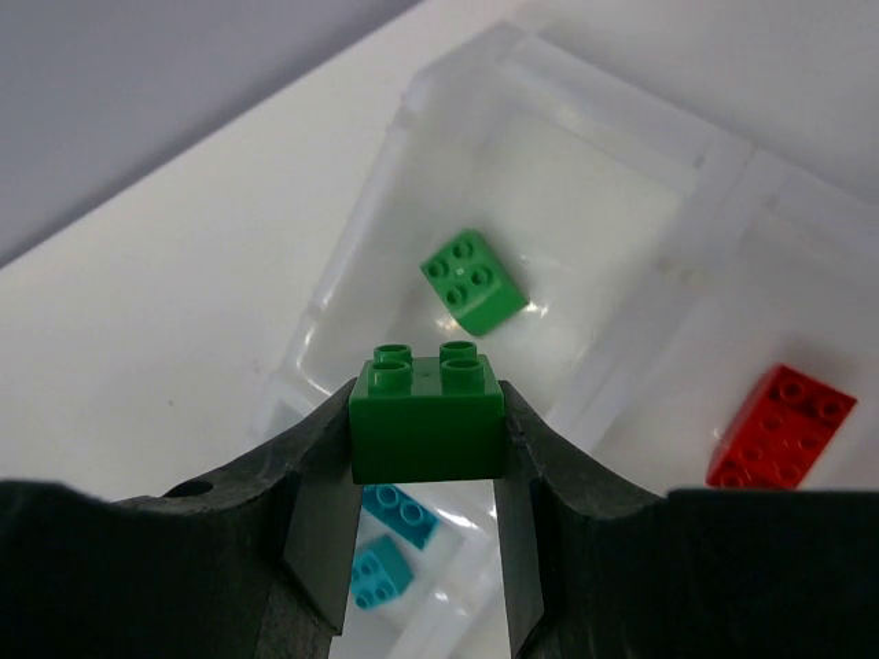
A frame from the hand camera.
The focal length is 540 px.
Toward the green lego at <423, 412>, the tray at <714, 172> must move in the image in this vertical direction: down.
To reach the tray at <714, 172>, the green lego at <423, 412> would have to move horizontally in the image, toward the right.
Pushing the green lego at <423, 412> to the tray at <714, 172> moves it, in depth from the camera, farther
